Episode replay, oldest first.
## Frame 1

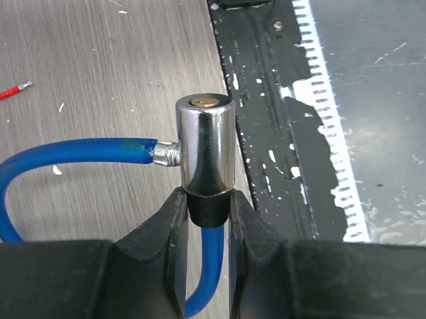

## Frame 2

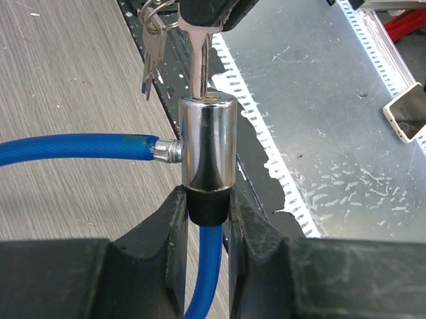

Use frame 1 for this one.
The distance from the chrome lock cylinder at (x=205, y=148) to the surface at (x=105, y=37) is 25.7 cm.
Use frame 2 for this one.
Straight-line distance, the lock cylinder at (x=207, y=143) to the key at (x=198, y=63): 3.1 cm.
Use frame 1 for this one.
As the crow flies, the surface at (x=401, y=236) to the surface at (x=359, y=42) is 24.9 cm.
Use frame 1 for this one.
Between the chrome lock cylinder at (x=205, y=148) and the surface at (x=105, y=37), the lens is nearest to the chrome lock cylinder at (x=205, y=148).
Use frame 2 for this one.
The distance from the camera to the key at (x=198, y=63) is 10.8 cm.
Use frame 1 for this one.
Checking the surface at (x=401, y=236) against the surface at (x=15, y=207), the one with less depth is the surface at (x=15, y=207).
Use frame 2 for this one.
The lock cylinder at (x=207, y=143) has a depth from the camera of 11.6 cm.
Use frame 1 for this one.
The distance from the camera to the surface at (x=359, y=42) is 36.7 cm.
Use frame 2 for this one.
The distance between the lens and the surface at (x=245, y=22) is 44.7 cm.
